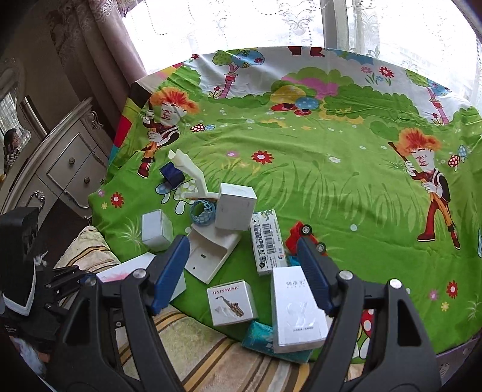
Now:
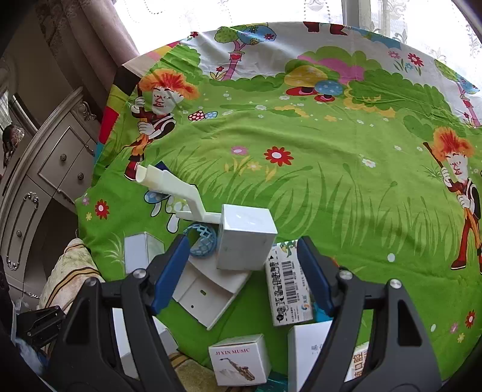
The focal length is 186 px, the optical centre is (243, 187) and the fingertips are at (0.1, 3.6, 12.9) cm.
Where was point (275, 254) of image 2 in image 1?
[257, 218]
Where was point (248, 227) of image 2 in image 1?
[238, 194]
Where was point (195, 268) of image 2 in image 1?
[198, 234]
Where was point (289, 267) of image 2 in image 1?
[267, 227]
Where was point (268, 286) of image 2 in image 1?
[253, 242]
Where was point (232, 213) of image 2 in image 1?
[227, 188]
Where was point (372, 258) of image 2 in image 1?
[336, 227]
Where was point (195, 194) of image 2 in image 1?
[201, 175]
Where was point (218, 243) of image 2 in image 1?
[216, 211]
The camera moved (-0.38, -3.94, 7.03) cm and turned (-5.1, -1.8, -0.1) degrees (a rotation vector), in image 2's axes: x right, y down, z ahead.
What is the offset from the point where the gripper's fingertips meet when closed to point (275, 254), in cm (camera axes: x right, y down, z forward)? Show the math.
In image 1: (257, 218)
Lens distortion: small
With the camera's turn undone = (257, 218) rotated by (5.1, 1.8, 0.1) degrees = (263, 201)
Parallax in y = 201 - 254 = -53 px
Pixels from centre = 201 - 187 = 14 px
Depth = (focal length × move down - pixels from centre × move ahead) / parallax = (186 × (-3.94) - 14 × 7.03) / (-53) = (-732.84 - 98.42) / (-53) = -831.26 / (-53) = 15.7 cm
Right of the camera ≈ 2.8 cm
Down from the camera ≈ 5.9 cm
Offset = (right, down, depth) - fingertips = (2.8, 5.9, 15.7) - (0.1, 3.6, 12.9) = (2.7, 2.3, 2.8) cm
Is that point where the fingertips would close? no
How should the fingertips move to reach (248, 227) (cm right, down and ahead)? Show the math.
In image 1: (238, 194)
Lens distortion: small
With the camera's turn undone = (238, 194) rotated by (5.1, 1.8, 0.1) degrees = (244, 177)
Parallax in y = 177 - 227 = -50 px
Pixels from centre = 177 - 187 = -10 px
Depth = (focal length × move down - pixels from centre × move ahead) / parallax = (186 × (-3.94) - (-10) × 7.03) / (-50) = (-732.84 - (-70.3)) / (-50) = -662.54 / (-50) = 13.3 cm
Right of the camera = (x - centre x) × depth / focal length = (248 - 243) × 13.3 / 186 = 0.4 cm
Down from the camera = (y - centre y) × depth / focal length = (227 - 187) × 13.3 / 186 = 2.9 cm
Offset = (right, down, depth) - fingertips = (0.4, 2.9, 13.3) - (0.1, 3.6, 12.9) = (0.3, -0.7, 0.4) cm
Is that point where the fingertips would close? maybe
